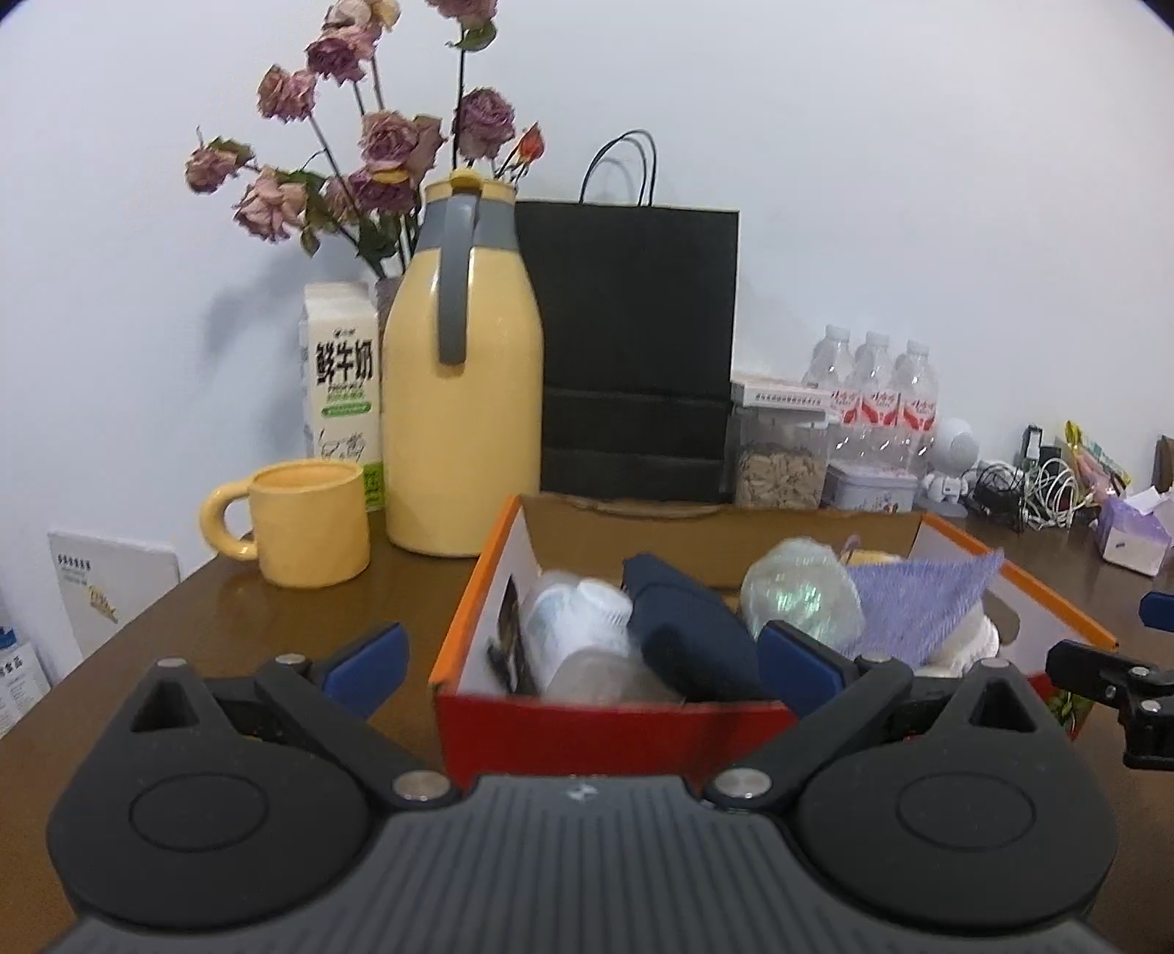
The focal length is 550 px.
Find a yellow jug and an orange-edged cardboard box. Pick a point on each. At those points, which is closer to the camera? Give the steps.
Yellow jug: at (462, 339), depth: about 37.9 cm
Orange-edged cardboard box: at (499, 733), depth: about 16.6 cm
Comparison: 16.6 < 37.9
Answer: orange-edged cardboard box
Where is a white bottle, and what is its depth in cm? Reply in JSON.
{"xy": [829, 372], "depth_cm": 63.4}
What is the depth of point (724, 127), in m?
0.572
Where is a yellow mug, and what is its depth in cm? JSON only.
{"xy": [312, 534], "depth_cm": 36.0}
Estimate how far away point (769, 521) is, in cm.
38.5
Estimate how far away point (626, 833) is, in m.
0.050
